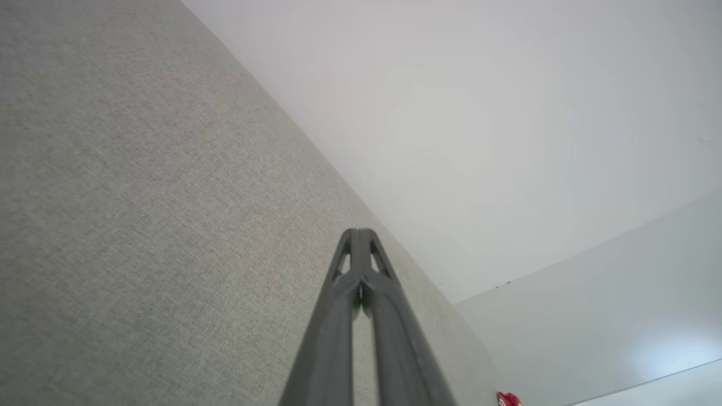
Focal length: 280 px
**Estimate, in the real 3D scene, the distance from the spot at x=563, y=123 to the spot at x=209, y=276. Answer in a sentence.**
That's roughly 25.9 inches.

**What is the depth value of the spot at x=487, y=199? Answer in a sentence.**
It's 26.3 inches away.

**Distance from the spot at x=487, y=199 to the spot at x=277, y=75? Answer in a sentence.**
It comes to 21.6 inches.

